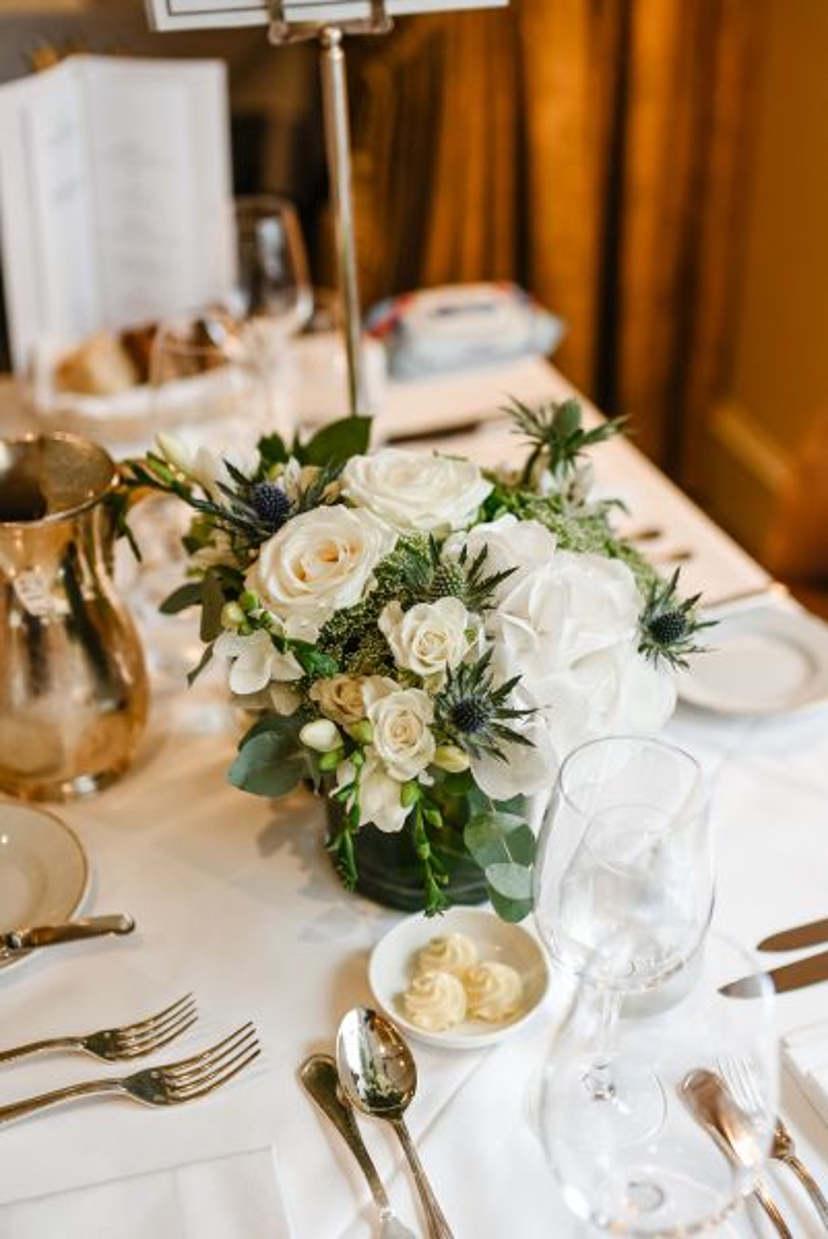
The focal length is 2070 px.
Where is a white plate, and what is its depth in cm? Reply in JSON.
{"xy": [488, 946], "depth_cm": 102.1}
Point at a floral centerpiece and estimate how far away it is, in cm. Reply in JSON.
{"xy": [424, 637], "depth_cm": 92.6}
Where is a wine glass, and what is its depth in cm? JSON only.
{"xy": [622, 899], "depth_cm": 87.8}
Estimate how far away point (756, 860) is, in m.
1.090
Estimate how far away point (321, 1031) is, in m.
0.994
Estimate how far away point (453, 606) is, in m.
0.927
